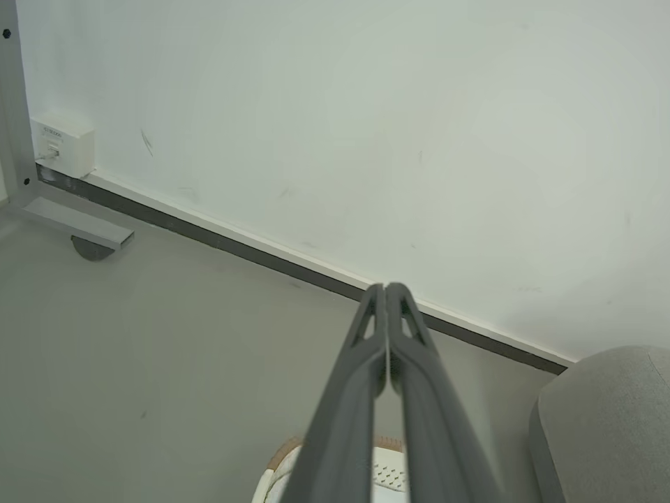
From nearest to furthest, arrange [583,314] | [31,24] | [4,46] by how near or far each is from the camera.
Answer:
[4,46] → [31,24] → [583,314]

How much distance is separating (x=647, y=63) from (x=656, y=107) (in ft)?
0.246

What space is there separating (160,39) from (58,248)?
37.8 centimetres

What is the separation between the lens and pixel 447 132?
535mm

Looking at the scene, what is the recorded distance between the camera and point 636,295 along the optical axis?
2.194 feet

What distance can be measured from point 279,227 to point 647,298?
81.0 cm

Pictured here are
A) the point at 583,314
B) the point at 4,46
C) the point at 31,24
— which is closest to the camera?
the point at 4,46

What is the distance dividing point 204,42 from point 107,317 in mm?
436

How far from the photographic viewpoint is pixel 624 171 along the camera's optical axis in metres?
0.524

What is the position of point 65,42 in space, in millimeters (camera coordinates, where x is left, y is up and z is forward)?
(411, 320, 540)

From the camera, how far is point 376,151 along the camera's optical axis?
1.877 ft

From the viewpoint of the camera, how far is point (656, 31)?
0.404 m

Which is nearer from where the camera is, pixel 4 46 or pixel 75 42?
pixel 4 46

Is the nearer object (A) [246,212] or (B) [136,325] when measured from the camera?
(B) [136,325]

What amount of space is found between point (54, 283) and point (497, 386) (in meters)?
0.833

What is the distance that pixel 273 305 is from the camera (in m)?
0.681

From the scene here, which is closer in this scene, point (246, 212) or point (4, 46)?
point (4, 46)

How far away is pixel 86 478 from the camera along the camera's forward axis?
416 millimetres

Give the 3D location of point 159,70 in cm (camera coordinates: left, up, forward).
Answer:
(27.1, 28.1, 54.7)

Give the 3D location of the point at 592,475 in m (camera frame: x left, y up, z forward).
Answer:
(-0.364, -0.321, 0.443)

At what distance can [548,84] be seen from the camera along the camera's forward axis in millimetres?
469

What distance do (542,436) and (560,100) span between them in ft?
1.838

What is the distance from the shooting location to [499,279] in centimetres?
69.8
